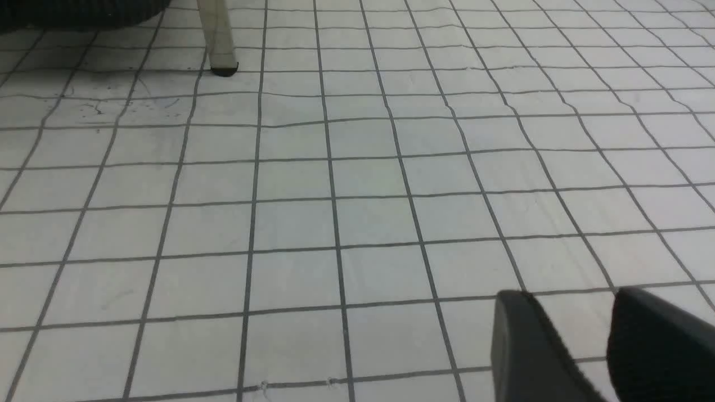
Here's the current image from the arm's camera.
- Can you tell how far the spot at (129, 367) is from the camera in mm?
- 210 mm.
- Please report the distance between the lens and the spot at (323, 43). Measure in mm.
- 417 mm.
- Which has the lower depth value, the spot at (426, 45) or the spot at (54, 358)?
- The spot at (54, 358).
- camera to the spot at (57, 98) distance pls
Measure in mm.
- 347 mm.
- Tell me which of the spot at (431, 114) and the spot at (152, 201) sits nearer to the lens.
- The spot at (152, 201).
